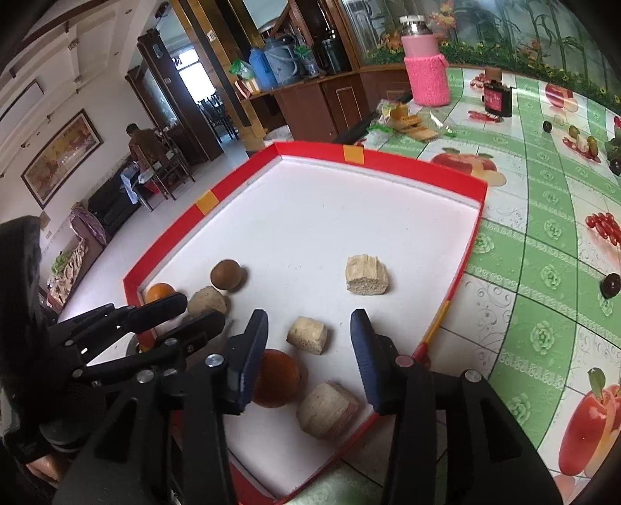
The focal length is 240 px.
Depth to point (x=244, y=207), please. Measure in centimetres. 25.9 cm
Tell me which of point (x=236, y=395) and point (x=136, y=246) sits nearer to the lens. point (x=236, y=395)
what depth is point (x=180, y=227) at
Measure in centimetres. 24.5 cm
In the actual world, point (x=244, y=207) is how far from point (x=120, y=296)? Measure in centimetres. 226.8 cm
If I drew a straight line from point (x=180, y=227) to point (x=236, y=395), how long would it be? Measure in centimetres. 23.4 cm
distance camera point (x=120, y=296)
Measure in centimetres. 171.2 cm
